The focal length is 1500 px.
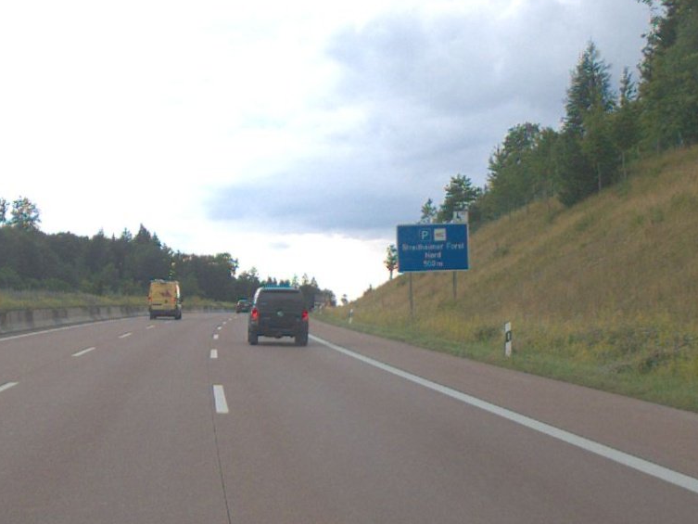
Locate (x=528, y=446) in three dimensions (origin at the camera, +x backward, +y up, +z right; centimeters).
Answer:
(-1581, -183, 185)

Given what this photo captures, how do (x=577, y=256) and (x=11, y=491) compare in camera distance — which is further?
(x=577, y=256)

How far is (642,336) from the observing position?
37101 mm

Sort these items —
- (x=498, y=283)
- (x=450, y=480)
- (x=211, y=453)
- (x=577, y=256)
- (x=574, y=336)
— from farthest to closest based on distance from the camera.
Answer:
(x=498, y=283) → (x=577, y=256) → (x=574, y=336) → (x=211, y=453) → (x=450, y=480)

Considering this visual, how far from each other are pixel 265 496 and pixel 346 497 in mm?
608

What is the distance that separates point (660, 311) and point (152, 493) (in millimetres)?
29351

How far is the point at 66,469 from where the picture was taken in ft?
41.9

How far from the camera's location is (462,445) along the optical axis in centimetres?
1573

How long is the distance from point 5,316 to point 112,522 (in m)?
49.2

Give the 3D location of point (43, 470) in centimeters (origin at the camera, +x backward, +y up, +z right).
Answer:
(-1272, -172, -264)

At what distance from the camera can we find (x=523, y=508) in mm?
11095

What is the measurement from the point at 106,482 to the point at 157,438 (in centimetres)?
368

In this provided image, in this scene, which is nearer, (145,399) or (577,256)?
(145,399)

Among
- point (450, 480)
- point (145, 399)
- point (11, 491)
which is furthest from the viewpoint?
point (145, 399)

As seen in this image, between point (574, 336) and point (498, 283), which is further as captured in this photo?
point (498, 283)

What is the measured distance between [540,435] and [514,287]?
5414 centimetres

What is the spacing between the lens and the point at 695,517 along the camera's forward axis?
35.7ft

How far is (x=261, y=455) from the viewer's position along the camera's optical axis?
14.2 m

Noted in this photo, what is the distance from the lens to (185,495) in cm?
1132

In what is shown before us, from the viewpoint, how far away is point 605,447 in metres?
15.9

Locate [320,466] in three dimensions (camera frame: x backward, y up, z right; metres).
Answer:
(-13.58, -1.77, -0.26)

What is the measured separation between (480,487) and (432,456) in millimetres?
2349

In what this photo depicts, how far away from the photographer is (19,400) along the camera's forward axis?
2074 centimetres
